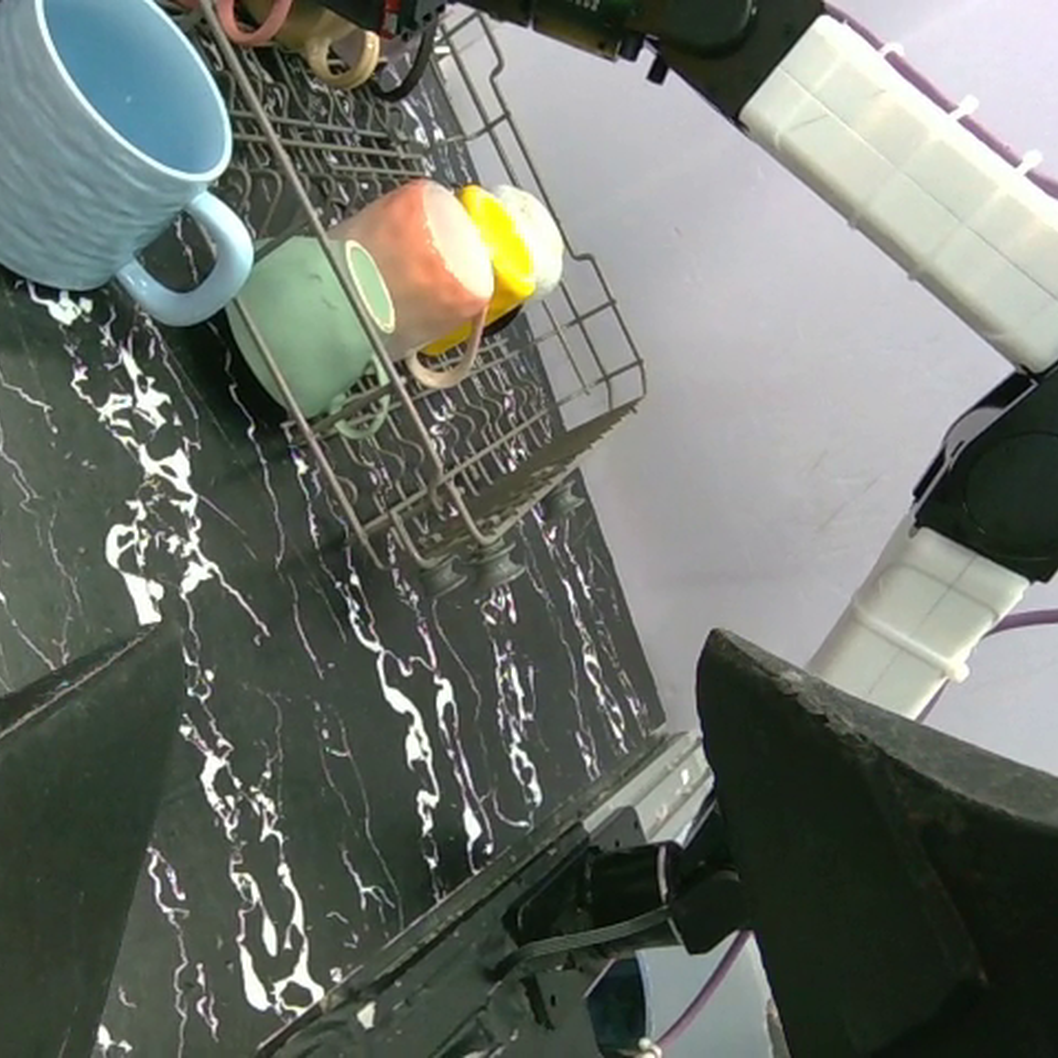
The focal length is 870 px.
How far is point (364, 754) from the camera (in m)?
0.438
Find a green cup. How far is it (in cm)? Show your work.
Position in the image: (294, 296)
Edges: (258, 380), (369, 254)
Size in pixels = √((369 - 258)² + (380 - 254)²) = 168 px
Actual size ≈ 8.8 cm
Distance = focal length · actual size / size in pixels = 870 · 8.8 / 168 = 45.6 cm
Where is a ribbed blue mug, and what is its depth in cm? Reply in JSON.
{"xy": [69, 126], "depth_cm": 30.5}
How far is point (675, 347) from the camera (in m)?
0.807
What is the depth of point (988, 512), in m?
0.383
